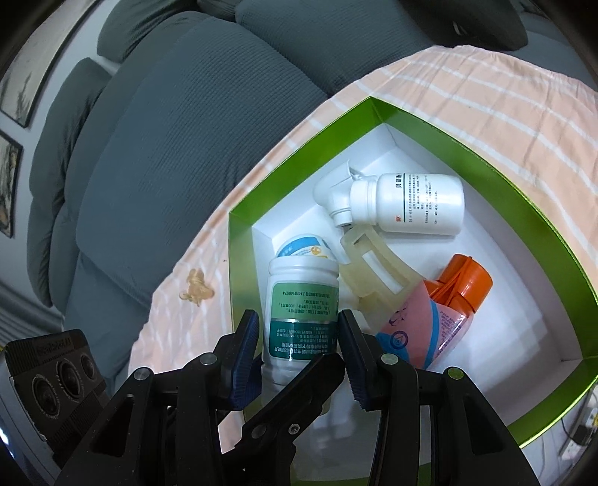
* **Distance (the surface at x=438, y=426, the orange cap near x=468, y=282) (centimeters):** 7.5
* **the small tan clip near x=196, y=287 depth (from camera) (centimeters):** 34.5
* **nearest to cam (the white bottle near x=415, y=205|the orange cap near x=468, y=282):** orange cap
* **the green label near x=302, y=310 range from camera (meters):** 0.099
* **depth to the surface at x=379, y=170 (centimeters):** 22.3
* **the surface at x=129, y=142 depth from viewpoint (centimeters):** 31.0
